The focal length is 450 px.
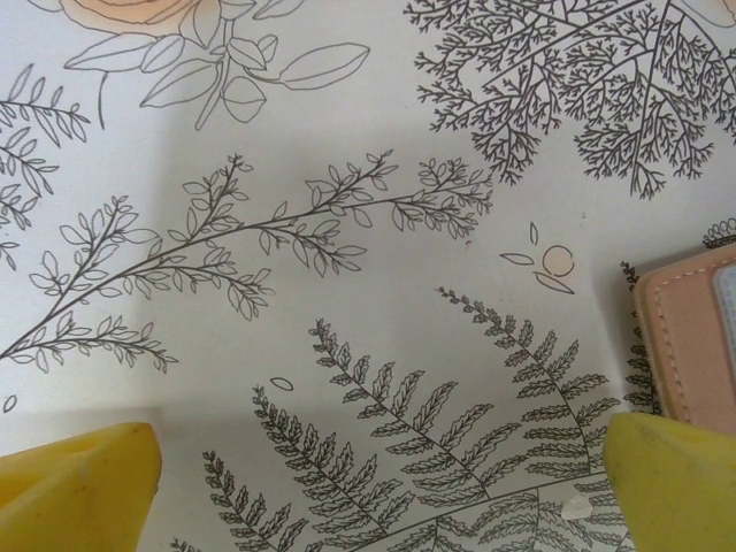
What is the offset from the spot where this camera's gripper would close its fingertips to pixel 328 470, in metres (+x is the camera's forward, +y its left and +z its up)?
(0.007, 0.012, -0.009)

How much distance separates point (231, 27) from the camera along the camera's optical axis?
0.10 metres

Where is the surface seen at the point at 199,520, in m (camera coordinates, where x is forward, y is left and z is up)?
(0.099, 0.038, -0.054)

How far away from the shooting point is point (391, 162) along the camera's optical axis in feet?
0.33

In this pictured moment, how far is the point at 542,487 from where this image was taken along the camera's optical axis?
10.4 centimetres

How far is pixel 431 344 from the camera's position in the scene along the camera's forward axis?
0.331ft

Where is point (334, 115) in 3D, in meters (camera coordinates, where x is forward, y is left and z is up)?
(0.098, 0.008, 0.035)

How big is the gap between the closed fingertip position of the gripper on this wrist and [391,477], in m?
0.01

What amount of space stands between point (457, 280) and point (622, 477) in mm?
51

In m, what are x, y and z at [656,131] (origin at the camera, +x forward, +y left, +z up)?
(0.103, -0.066, 0.034)

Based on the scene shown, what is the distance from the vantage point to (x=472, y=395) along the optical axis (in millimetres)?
102

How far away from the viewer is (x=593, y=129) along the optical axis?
0.334ft

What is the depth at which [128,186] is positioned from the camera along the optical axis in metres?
0.10

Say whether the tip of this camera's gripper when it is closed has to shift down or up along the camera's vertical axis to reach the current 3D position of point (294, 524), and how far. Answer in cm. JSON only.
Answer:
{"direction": "down", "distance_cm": 2.2}

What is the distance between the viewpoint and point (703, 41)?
0.10 meters

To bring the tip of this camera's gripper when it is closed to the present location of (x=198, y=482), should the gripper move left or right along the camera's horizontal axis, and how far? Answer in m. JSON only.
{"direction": "left", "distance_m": 0.040}

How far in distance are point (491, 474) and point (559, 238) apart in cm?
5.6

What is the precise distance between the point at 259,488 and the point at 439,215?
0.07 metres

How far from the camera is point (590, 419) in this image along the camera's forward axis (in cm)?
10.4

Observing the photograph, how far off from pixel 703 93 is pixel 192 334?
129 mm

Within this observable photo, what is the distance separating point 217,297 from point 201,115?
0.04 meters

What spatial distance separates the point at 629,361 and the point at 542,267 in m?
0.03
